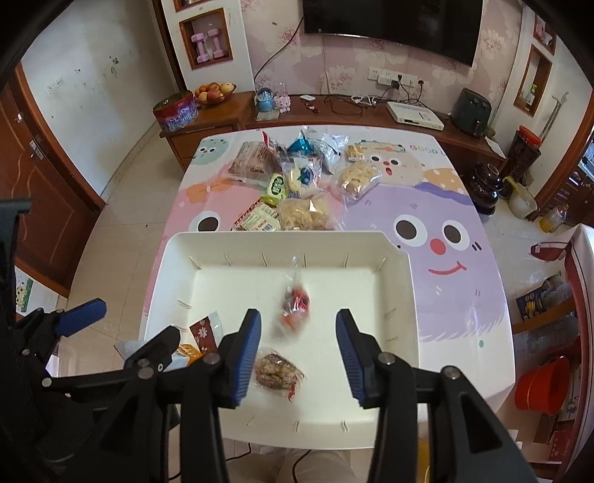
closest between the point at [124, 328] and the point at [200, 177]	The point at [200, 177].
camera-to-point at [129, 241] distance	1235 mm.
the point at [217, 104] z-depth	1059 mm.
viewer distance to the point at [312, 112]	1121 mm.
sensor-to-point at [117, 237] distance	1266 mm.
